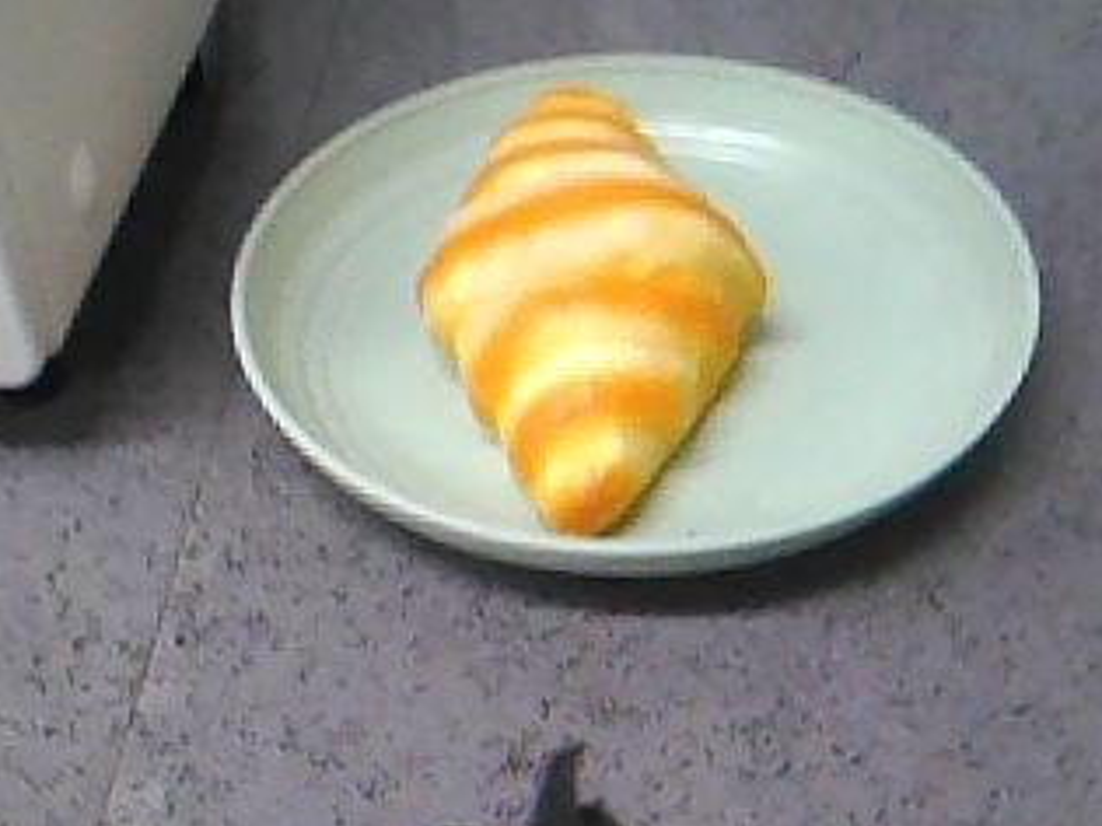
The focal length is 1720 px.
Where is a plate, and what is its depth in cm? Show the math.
Location: (893, 344)
Edges: (232, 316), (1037, 316)
Size in the image = 1037 - 232 = 805 px
Actual size ~ 19.1 cm
Distance from the camera = focal length * actual size / size in the image = 1720 * 19.1 / 805 = 40.8 cm
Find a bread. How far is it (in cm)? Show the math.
Location: (589, 292)
Edges: (478, 403), (702, 192)
Size in the image = sqrt((702 - 478)**2 + (403 - 192)**2) = 308 px
Actual size ~ 7.3 cm
Distance from the camera = focal length * actual size / size in the image = 1720 * 7.3 / 308 = 40.8 cm
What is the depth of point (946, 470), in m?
0.408
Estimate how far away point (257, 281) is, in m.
0.432
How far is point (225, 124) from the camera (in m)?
0.528
